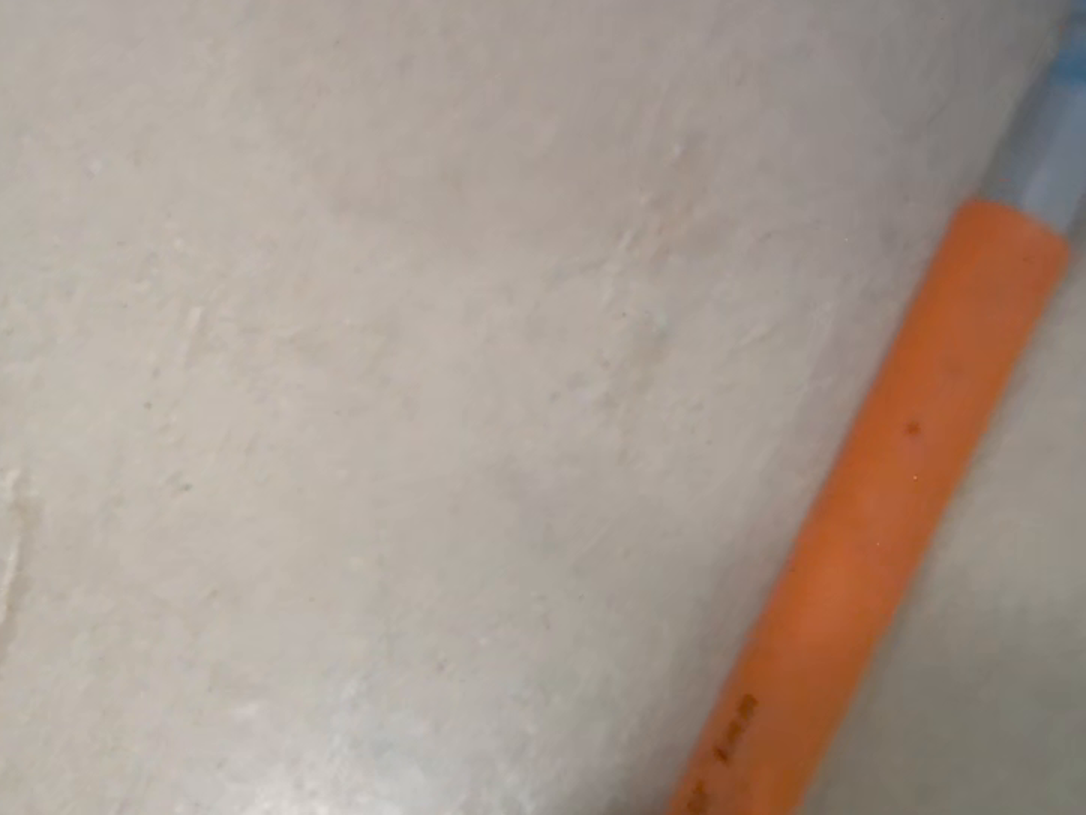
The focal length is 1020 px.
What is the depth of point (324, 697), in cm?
10.6
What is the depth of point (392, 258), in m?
0.106
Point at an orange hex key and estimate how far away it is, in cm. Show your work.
Position in the image: (999, 260)
Edges: (747, 641), (854, 693)
Size in pixels = √((854 - 747)² + (693 - 641)²) = 119 px
True size ≈ 1.0 cm
Distance from the camera = focal length × true size / size in pixels = 1020 × 1.0 / 119 = 8.6 cm
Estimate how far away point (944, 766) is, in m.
0.095
